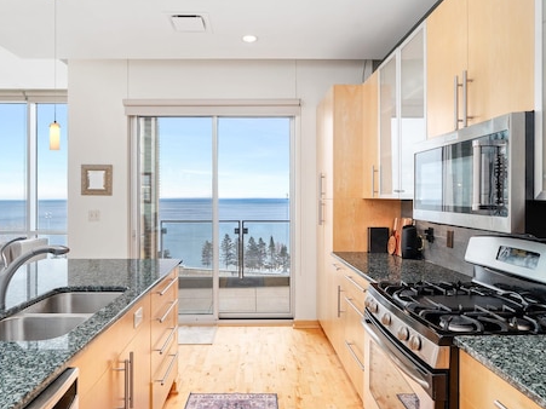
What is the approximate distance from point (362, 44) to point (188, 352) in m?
2.98

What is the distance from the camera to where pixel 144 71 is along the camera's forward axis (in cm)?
395

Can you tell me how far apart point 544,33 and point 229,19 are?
2.13 metres

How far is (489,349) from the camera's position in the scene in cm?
119

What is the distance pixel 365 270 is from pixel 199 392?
1.37 metres

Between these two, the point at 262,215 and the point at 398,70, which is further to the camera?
the point at 262,215

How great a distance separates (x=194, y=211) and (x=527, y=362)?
3.46 meters

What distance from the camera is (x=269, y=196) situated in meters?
4.29

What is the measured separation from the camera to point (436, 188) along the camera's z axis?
1895 millimetres

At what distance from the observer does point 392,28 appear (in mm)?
3084

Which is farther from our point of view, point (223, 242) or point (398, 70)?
point (223, 242)

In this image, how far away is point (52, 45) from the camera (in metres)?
3.37

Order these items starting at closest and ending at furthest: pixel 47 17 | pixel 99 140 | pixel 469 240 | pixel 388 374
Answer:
1. pixel 388 374
2. pixel 469 240
3. pixel 47 17
4. pixel 99 140

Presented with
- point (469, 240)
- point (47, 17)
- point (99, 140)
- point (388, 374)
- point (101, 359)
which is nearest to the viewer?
point (101, 359)

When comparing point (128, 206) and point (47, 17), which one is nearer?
point (47, 17)

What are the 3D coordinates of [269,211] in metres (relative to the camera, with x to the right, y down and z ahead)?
(-0.04, 0.07, 4.38)

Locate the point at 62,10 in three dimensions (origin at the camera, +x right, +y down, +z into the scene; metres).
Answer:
(-1.46, -1.34, 2.73)

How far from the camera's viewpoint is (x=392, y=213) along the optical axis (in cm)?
337

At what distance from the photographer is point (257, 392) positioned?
105 inches

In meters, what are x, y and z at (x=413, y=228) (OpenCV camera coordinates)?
(1.00, 0.17, 2.92)

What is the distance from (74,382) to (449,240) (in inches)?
87.8

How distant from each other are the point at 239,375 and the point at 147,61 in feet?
9.92

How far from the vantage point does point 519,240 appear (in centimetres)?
172
